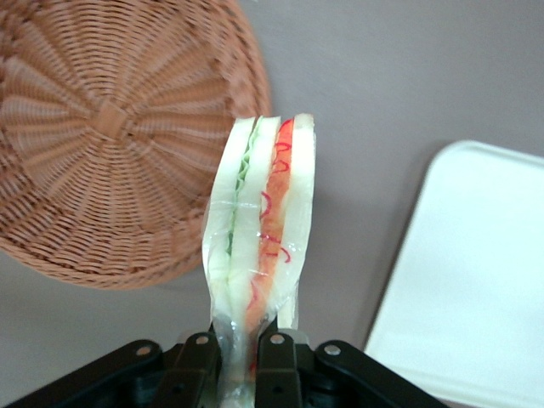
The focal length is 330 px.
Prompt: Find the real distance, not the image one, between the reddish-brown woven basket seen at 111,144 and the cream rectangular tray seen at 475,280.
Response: I get 0.381 m.

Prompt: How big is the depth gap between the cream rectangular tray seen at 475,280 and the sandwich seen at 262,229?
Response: 0.192 m.

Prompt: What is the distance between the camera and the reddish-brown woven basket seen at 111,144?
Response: 0.304 m.

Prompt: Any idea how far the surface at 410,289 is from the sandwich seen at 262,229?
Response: Roughly 0.256 m.

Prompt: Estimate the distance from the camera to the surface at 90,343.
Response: Close to 0.373 m.

